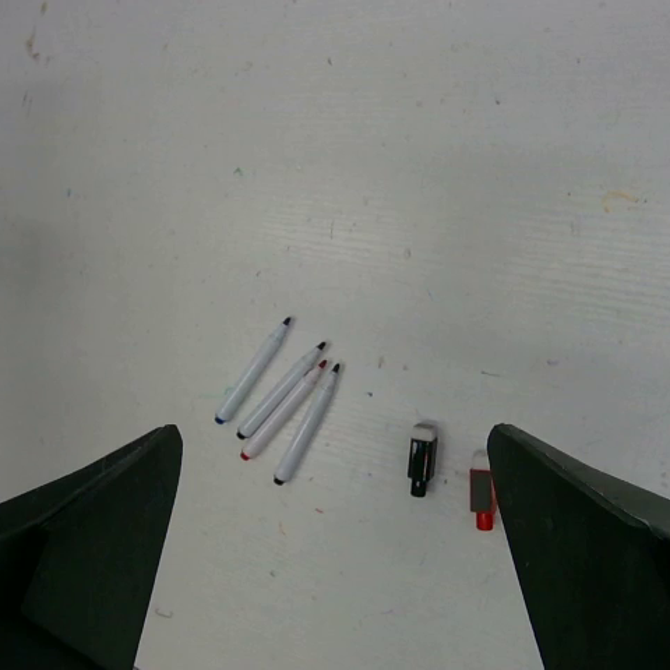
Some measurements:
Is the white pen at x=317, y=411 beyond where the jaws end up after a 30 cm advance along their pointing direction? No
